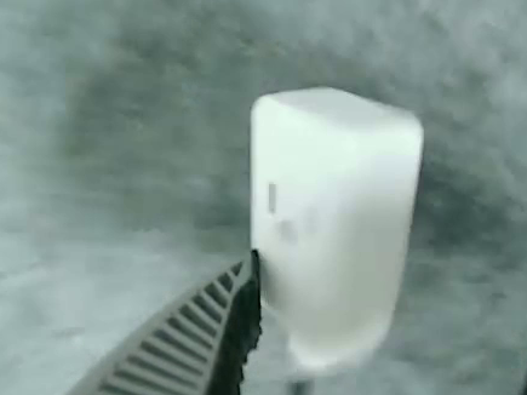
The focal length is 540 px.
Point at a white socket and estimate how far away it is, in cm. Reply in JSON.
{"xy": [337, 155], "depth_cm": 10.4}
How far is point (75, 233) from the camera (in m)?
0.144
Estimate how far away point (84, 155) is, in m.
0.136
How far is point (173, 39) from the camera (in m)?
0.124
